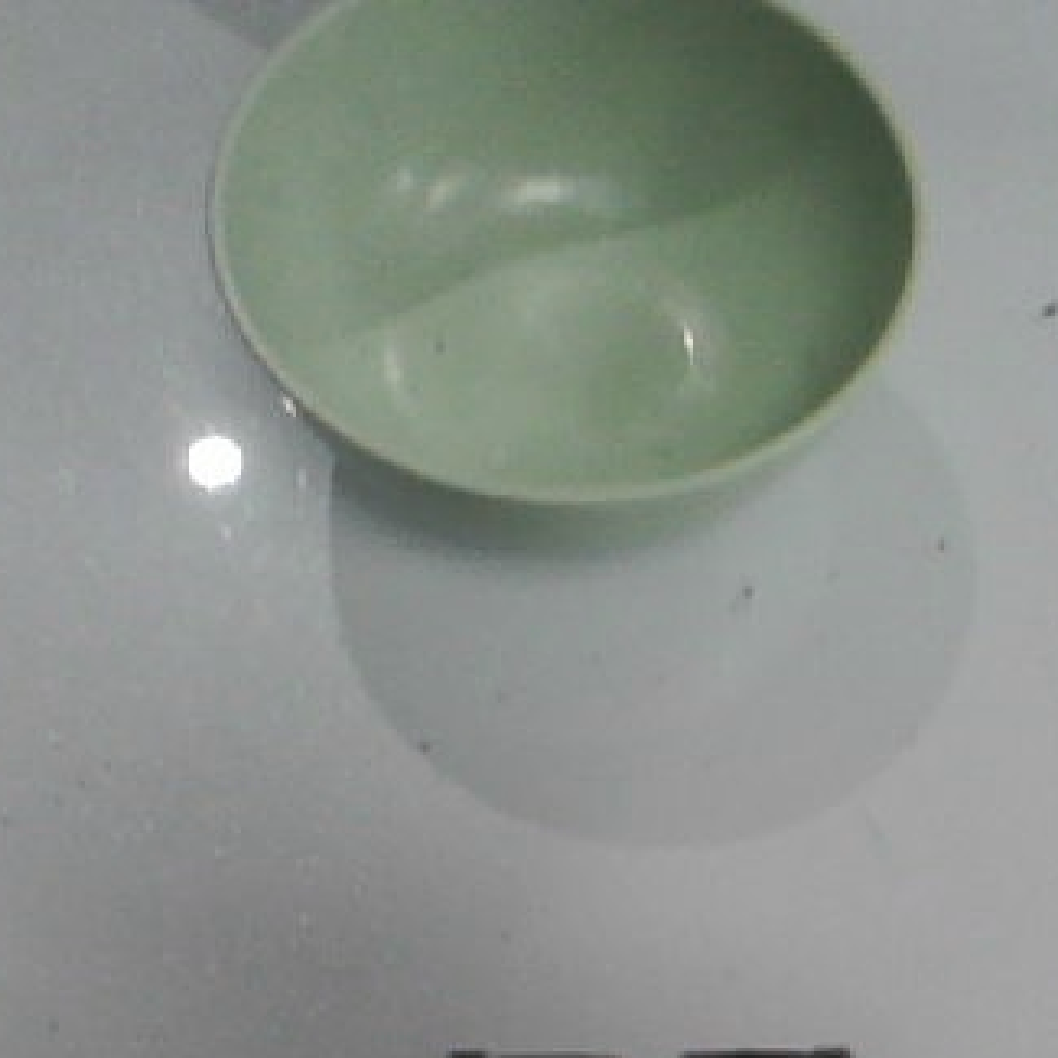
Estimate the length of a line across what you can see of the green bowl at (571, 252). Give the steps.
True size ≈ 13.3 cm
Edges: (216, 252), (913, 252)
Size in pixels = 913 - 216 = 697 px
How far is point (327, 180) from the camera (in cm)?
34.6
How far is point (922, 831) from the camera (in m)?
0.323
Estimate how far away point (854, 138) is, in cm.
33.0
